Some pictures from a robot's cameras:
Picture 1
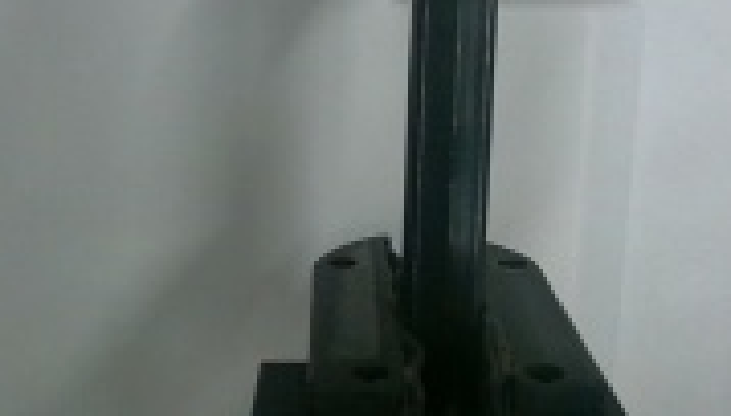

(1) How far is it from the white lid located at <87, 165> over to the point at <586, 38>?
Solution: Straight line: 89 mm.
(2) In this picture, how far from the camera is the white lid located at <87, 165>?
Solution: Looks like 161 mm.
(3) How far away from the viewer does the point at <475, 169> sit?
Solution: I'd say 84 mm.
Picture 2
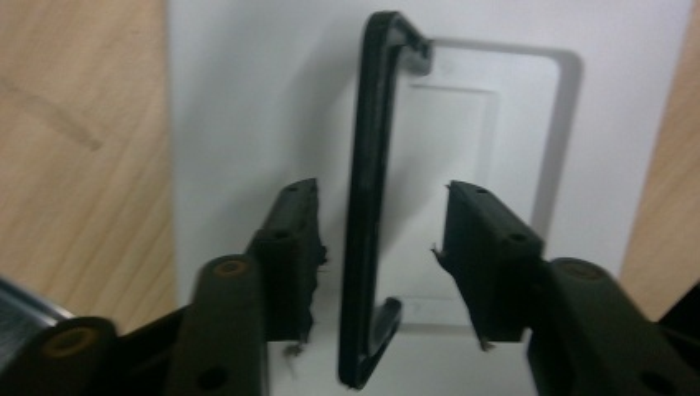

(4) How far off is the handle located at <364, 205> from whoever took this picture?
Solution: It's about 94 mm away.
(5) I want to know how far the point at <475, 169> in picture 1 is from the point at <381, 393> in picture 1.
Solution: 23 mm or so.
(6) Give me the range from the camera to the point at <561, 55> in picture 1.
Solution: 149 mm or so.
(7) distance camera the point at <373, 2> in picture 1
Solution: That's 153 mm.
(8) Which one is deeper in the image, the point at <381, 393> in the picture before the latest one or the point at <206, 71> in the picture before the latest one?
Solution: The point at <206, 71> in the picture before the latest one is more distant.
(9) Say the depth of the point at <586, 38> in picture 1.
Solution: The camera is 147 mm from the point at <586, 38> in picture 1.
